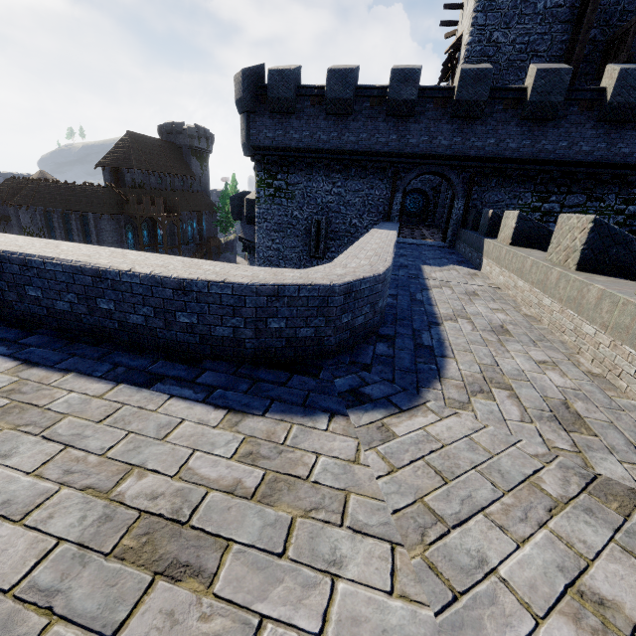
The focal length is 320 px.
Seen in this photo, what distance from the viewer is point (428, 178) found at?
32.2m

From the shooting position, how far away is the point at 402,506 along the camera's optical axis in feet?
7.29

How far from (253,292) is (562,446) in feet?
11.1

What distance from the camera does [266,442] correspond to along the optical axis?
2.71 m

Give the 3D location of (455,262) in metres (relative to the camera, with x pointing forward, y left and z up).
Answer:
(12.43, -5.38, 2.16)

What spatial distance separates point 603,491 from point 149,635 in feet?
10.5

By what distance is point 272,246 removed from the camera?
64.5ft

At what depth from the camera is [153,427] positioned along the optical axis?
108 inches

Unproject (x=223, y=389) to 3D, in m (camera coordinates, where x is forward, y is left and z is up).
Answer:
(3.35, 1.00, -0.75)

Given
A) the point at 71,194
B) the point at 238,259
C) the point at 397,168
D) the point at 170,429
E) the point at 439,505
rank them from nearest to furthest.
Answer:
the point at 439,505 < the point at 170,429 < the point at 397,168 < the point at 71,194 < the point at 238,259

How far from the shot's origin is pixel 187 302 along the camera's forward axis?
12.0ft

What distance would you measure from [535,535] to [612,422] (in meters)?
2.05

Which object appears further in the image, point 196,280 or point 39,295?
point 39,295

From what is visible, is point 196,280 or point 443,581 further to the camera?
point 196,280

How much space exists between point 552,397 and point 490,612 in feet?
9.31

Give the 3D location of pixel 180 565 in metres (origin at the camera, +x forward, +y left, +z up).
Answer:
(1.78, 0.77, -1.39)

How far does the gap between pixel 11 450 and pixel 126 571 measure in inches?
59.4

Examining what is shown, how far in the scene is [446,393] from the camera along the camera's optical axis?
3.65m

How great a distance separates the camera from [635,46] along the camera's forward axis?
1466 cm

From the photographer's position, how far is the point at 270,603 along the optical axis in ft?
5.37

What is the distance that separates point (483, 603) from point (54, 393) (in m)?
3.82

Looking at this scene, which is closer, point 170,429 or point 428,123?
point 170,429

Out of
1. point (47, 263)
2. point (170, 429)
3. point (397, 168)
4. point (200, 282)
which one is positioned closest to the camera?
point (170, 429)
